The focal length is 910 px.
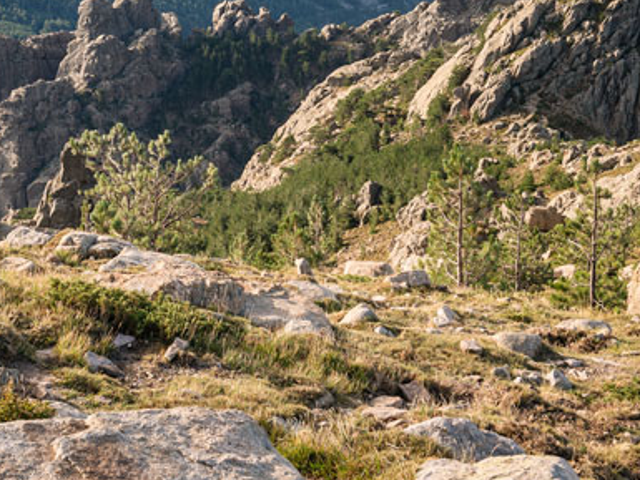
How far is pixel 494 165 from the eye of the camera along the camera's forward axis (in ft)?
204

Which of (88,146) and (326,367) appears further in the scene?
(88,146)

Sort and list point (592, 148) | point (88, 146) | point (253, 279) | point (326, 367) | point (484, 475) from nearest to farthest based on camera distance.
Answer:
point (484, 475) → point (326, 367) → point (253, 279) → point (88, 146) → point (592, 148)

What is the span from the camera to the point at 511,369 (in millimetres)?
15485

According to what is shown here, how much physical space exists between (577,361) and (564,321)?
3.52m

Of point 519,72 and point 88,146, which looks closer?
point 88,146

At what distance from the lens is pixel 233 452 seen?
299 inches

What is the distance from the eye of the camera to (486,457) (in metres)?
10.6

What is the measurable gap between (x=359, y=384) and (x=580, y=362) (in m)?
4.99

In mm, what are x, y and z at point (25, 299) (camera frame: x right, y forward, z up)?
(-4609, 13884, -935)

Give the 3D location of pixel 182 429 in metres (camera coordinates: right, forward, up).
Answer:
(-1.20, 7.80, -1.63)

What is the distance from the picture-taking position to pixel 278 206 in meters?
75.4

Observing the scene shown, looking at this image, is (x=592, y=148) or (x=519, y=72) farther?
(x=519, y=72)

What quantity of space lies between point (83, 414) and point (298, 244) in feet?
137

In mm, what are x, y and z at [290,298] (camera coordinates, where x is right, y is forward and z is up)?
(-657, 18842, -1196)

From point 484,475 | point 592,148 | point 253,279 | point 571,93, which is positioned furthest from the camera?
point 571,93

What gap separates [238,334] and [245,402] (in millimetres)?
2825

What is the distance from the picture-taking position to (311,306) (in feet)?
59.6

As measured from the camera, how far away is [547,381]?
15108 mm

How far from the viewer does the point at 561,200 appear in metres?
45.2

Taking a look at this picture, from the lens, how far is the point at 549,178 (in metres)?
57.0

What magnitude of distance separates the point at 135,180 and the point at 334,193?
3118 centimetres

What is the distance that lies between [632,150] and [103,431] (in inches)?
2118
